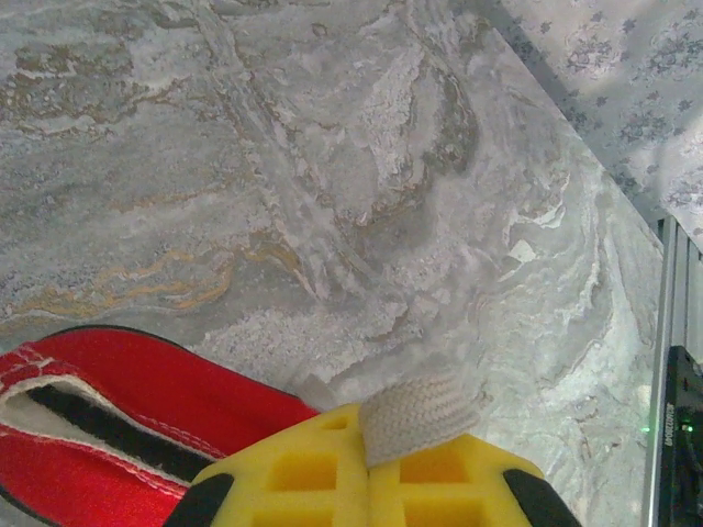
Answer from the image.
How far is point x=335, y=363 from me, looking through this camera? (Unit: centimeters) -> 23.2 cm.
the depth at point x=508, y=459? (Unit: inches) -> 2.6 in.
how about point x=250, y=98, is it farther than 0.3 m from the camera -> No.
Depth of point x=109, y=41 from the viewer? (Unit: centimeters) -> 21.7 cm.
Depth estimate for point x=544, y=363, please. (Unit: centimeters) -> 33.2 cm.
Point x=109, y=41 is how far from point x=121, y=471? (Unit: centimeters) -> 20.7 cm.
